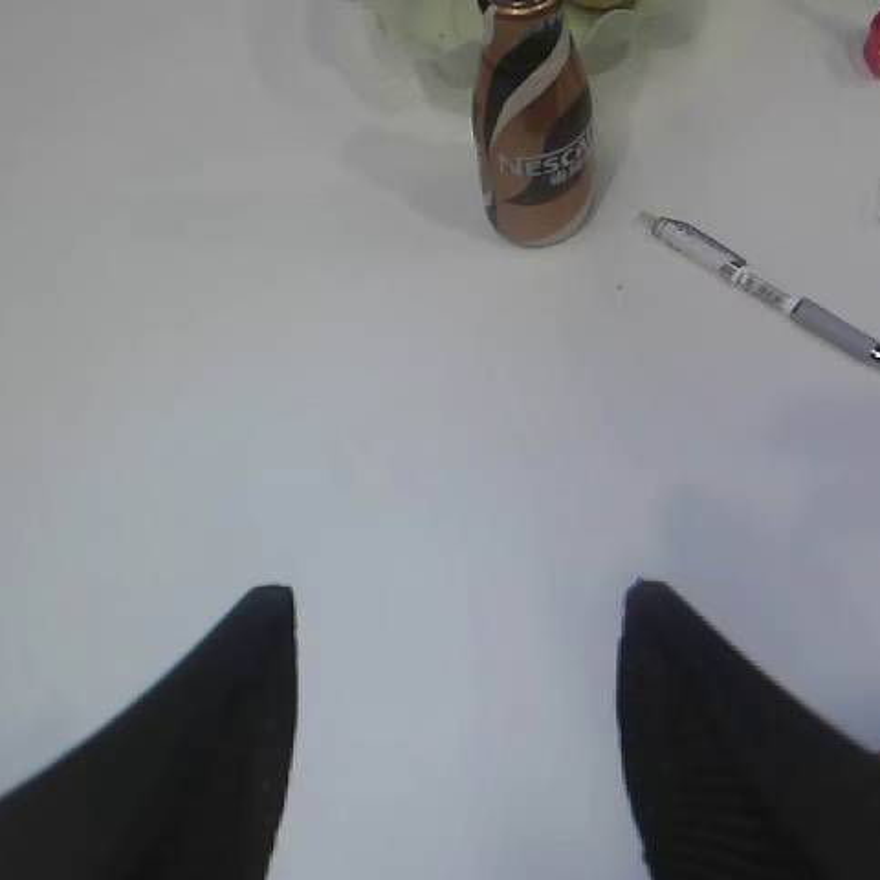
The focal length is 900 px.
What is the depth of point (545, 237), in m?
0.46
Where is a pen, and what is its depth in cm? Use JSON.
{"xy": [697, 246], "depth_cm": 44.9}
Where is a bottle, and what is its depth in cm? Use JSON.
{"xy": [534, 105], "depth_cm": 39.5}
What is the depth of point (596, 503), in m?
0.40
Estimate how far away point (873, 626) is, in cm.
35.7
